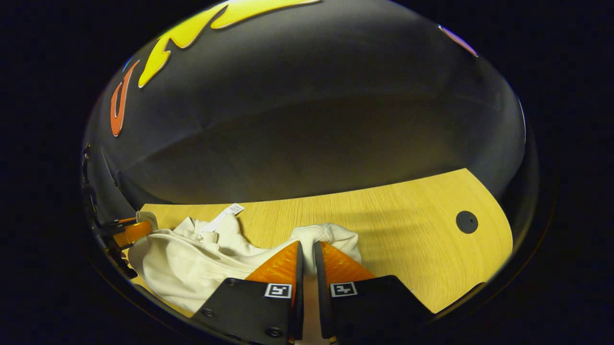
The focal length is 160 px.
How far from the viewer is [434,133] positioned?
18.3 cm

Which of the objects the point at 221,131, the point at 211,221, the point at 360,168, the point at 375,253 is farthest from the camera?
the point at 211,221

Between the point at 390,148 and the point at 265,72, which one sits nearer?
the point at 265,72

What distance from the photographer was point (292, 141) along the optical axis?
206mm

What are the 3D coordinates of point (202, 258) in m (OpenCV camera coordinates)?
(-0.156, 0.139, 0.157)

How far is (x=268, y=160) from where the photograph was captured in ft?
0.755

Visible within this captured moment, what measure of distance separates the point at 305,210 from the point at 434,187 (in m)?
0.269

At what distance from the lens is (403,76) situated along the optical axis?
0.128 meters

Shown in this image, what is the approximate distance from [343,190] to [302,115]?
0.173m

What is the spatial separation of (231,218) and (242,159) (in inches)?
4.91

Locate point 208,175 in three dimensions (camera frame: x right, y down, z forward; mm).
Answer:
(-191, -2, 255)

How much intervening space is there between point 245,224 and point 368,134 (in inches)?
10.62

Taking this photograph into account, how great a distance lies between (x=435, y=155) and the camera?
216 mm

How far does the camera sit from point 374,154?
0.723 feet

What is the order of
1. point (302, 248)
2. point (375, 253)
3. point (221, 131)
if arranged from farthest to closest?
point (221, 131) > point (375, 253) > point (302, 248)

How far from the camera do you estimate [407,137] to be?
0.642 feet

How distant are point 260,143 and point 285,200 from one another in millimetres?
140

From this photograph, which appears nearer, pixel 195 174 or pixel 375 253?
pixel 375 253

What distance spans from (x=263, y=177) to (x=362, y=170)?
168 millimetres

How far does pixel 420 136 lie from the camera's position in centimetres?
19.1

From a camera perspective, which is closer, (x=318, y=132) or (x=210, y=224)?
(x=318, y=132)

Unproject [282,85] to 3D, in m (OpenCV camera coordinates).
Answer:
(-0.030, -0.121, 0.149)

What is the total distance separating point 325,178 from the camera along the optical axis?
0.844ft
